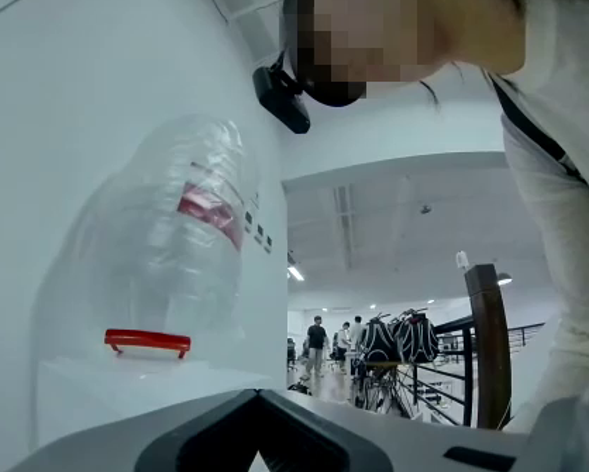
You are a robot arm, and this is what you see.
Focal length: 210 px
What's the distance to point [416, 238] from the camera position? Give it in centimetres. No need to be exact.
Close to 458 centimetres.
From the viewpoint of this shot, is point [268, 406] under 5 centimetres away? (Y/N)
N
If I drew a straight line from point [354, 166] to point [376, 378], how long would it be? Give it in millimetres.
About 2949 millimetres apart.
